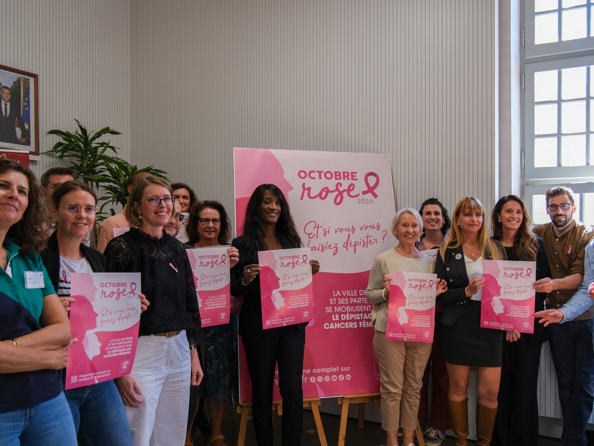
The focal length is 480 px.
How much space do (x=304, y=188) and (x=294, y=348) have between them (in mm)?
1099

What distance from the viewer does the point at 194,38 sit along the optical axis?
4.46 meters

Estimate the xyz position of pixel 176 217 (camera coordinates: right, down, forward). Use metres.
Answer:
(-0.71, -0.03, 2.85)

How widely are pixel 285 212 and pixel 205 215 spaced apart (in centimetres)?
55

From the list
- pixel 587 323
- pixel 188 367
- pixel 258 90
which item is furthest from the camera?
pixel 258 90

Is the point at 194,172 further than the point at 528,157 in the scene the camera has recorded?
Yes

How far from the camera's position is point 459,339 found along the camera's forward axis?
268 cm

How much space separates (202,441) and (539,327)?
7.58 feet

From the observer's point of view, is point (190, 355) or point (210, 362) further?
point (210, 362)

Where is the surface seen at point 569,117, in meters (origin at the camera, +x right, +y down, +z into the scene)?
(2.03, -0.79, 3.49)

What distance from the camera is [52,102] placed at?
4.08 m

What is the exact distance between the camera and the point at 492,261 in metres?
2.55

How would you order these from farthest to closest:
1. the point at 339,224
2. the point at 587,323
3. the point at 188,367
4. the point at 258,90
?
the point at 258,90
the point at 339,224
the point at 587,323
the point at 188,367

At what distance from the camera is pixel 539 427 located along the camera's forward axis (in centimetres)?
323

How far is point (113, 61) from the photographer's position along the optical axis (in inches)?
182

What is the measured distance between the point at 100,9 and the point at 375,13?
2543 mm

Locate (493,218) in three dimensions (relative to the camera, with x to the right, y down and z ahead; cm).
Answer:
(122, -3, 293)

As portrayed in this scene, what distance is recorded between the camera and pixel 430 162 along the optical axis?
351cm

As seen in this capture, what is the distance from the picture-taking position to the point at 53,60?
410 cm

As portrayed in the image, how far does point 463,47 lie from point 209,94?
2.21 m

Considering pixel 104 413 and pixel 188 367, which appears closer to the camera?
pixel 104 413

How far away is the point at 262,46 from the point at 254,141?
0.82 m

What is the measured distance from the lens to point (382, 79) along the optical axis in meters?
3.68
